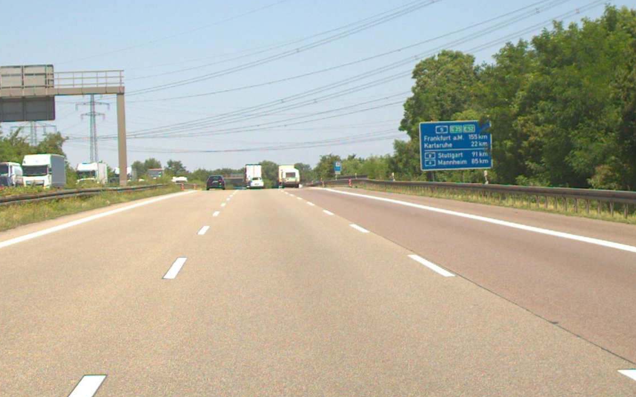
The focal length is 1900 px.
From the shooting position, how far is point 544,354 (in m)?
15.3

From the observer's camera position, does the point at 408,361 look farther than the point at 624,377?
Yes

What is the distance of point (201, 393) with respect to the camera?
1274 cm

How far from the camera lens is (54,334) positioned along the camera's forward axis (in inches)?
682

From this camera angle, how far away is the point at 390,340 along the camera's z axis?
16585 millimetres

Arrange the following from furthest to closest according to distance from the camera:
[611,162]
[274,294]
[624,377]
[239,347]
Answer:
1. [611,162]
2. [274,294]
3. [239,347]
4. [624,377]

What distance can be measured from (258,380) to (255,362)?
4.05ft

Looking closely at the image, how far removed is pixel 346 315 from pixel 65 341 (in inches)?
148

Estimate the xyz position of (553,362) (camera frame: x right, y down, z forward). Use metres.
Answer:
(1.80, 1.24, 14.55)

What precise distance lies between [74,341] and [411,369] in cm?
365

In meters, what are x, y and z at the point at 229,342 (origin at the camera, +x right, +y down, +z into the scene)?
(-0.76, 1.23, 16.39)

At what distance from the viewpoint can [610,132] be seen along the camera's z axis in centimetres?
7862

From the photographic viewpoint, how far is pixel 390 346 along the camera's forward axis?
630 inches

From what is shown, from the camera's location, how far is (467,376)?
13.6 m

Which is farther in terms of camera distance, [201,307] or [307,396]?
[201,307]

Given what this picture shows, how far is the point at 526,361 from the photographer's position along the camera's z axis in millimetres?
14776

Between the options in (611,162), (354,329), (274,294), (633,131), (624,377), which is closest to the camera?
(624,377)

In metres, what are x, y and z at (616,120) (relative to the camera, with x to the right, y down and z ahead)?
(12.37, -3.19, 78.94)

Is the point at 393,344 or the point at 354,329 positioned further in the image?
the point at 354,329

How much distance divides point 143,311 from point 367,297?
3152mm

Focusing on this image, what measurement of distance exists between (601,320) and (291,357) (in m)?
4.52

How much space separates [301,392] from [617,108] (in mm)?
67259

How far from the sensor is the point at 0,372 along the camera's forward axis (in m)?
14.0
